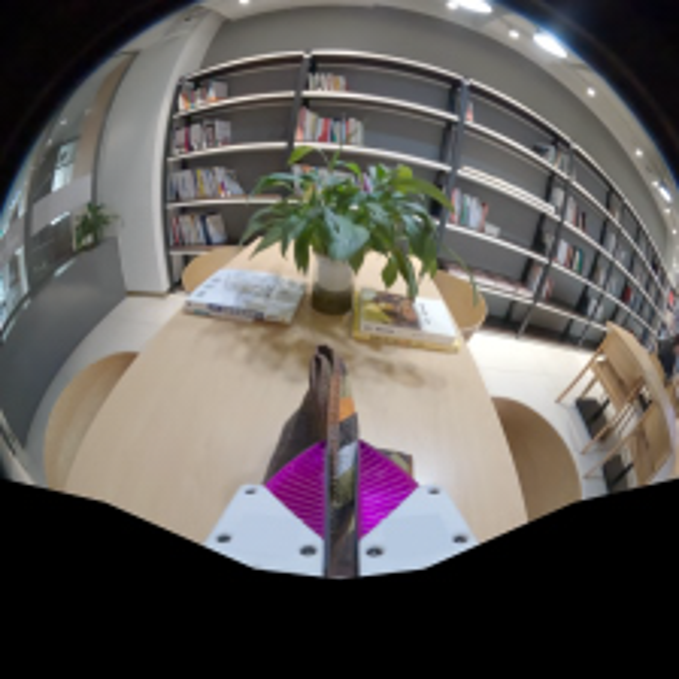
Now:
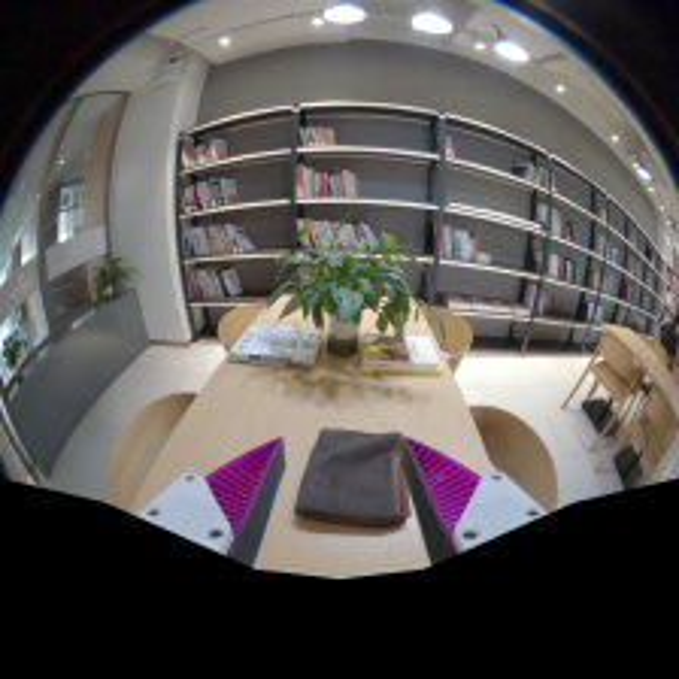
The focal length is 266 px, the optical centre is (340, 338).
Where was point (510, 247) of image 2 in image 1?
[520, 224]
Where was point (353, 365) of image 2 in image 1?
[343, 327]
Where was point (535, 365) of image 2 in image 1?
[531, 350]
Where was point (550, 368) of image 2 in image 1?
[546, 356]
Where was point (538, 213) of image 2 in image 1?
[553, 197]
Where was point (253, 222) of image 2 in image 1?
[244, 166]
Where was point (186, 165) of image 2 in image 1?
[181, 107]
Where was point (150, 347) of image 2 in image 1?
[126, 298]
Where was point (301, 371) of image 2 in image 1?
[273, 330]
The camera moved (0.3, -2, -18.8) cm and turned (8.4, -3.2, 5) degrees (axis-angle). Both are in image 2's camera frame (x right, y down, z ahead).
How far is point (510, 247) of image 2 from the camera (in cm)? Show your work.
Same point in image 1: (520, 224)
Lens distortion: too large to triangulate
Estimated depth ≈ 198.0 cm
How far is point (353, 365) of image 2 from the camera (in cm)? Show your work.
Same point in image 1: (343, 327)
Lens distortion: small
With the camera's turn undone = (343, 327) rotated by (-8.4, 3.2, -5) degrees = (359, 365)
Disparity in x = 359 - 353 = 6 px, too small to triangulate
Estimated depth ≈ 74.4 cm
